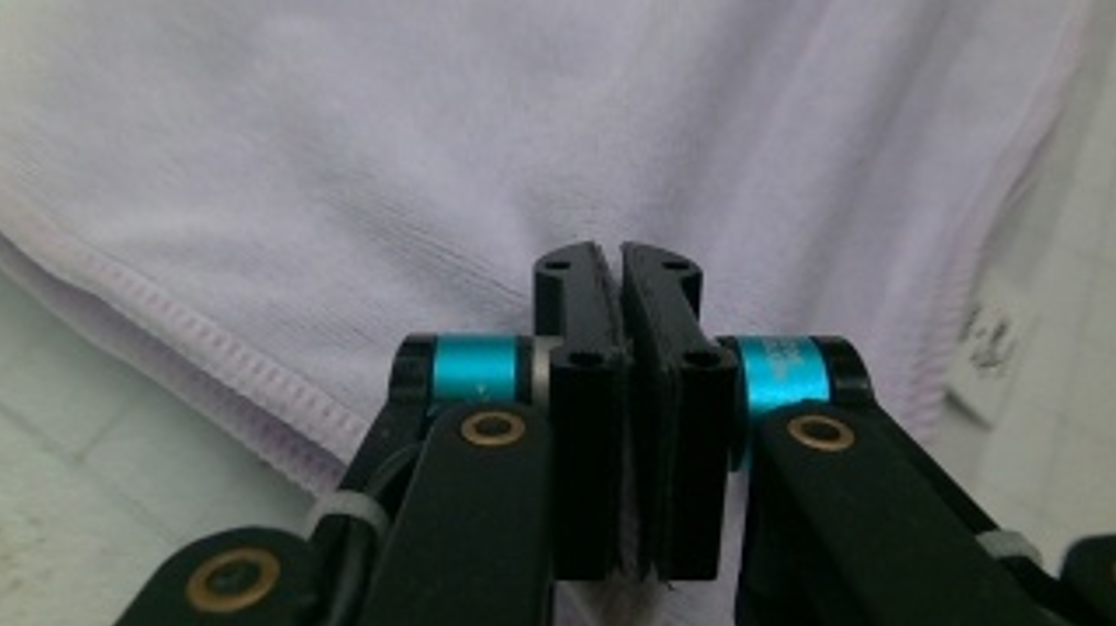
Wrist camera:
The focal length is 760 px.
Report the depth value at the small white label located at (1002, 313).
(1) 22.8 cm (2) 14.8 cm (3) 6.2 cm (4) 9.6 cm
2

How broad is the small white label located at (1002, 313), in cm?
1.2 cm

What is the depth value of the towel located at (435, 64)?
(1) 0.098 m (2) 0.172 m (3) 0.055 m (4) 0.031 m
2

